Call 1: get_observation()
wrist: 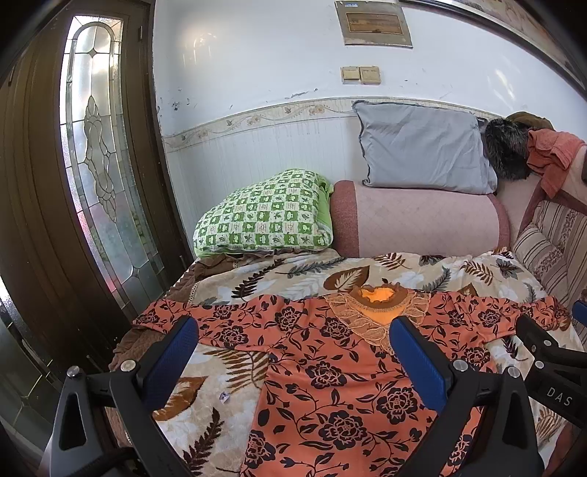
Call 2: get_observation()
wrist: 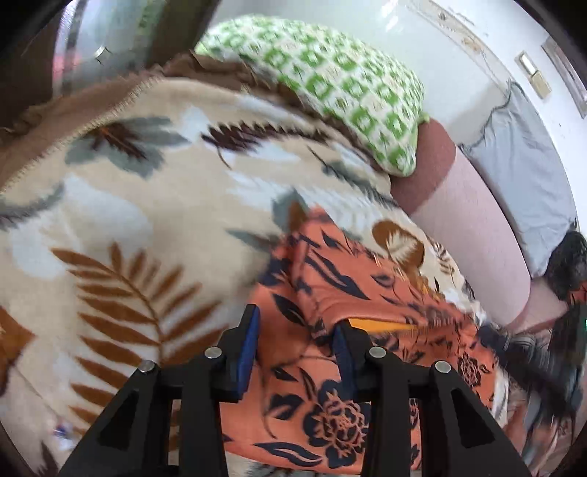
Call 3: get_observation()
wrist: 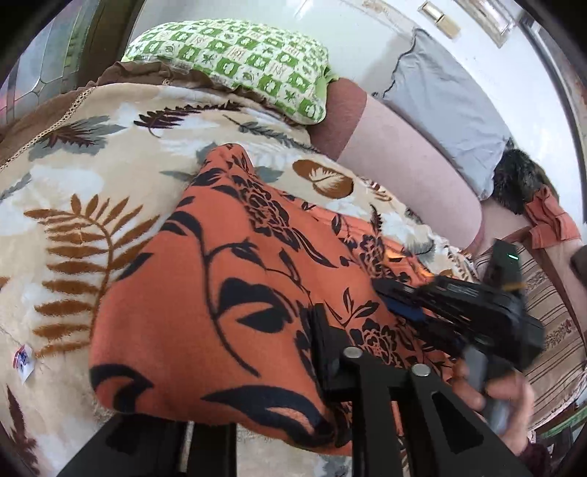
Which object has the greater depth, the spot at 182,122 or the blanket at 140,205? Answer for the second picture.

spot at 182,122

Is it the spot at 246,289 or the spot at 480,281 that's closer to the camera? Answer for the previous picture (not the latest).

spot at 246,289

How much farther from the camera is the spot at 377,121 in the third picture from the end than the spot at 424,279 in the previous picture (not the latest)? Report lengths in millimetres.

405

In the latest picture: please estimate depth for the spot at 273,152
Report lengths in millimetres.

344

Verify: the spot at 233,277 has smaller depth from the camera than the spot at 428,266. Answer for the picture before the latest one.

yes

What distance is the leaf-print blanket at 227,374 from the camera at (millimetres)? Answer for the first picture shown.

395

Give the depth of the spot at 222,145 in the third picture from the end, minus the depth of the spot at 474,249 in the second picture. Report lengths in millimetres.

558

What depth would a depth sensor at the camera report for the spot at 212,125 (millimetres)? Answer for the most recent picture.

306

